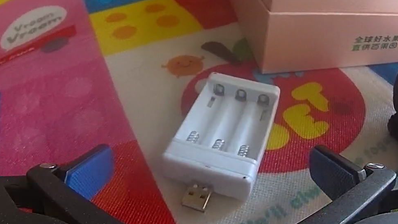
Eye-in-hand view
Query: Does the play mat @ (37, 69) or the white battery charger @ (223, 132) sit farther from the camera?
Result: In terms of distance to the camera, between the play mat @ (37, 69) and the white battery charger @ (223, 132) the larger belongs to the play mat.
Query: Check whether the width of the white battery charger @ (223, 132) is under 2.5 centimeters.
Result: No.
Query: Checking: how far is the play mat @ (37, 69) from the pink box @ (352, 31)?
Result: The distance from the play mat @ (37, 69) to the pink box @ (352, 31) is 26.5 centimeters.
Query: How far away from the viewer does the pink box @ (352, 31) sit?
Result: The camera's distance to the pink box @ (352, 31) comes out to 21.6 centimeters.
